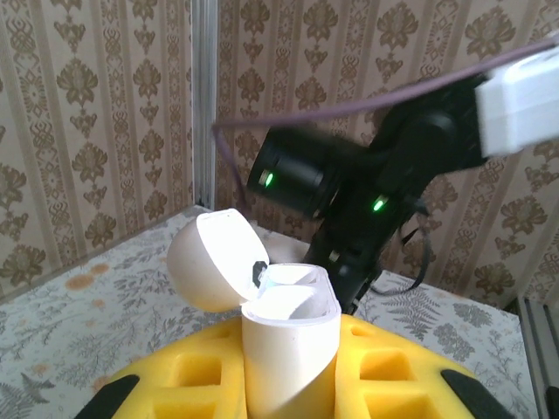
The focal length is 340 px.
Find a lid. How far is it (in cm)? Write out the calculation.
Location: (214, 253)
Edge pixels: (196, 219), (239, 305)
Apparent size = sqrt((239 - 196)**2 + (305 - 219)**2) = 96 px
Real size ~ 1.9 cm
Depth = focal length * real size / apparent size = 340 * 1.9 / 96 = 6.7 cm
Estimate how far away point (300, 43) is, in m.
0.66
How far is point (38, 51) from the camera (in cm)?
48.1
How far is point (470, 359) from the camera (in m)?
0.49
